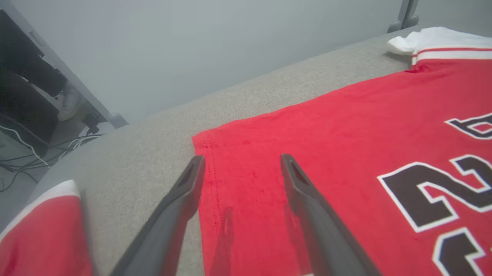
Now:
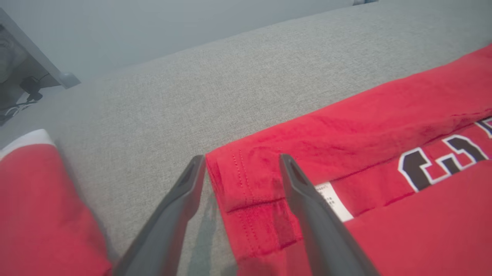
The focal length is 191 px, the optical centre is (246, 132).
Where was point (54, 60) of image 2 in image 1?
[105, 103]
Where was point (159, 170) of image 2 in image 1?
hidden
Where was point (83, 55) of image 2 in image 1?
[128, 98]
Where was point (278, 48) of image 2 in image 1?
[293, 92]
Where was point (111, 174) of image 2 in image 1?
[117, 230]
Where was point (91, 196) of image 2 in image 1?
[98, 251]
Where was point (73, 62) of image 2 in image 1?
[120, 104]
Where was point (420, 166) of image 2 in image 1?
[464, 255]
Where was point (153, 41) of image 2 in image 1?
[186, 83]
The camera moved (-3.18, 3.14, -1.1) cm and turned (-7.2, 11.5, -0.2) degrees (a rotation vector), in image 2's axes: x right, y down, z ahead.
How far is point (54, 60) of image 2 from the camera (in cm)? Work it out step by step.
Same point in image 1: (105, 103)
Lens distortion: too large to triangulate
Depth ≈ 44.3 cm
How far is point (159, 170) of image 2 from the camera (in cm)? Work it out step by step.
Same point in image 1: hidden, so can't triangulate
Depth ≈ 16.0 cm
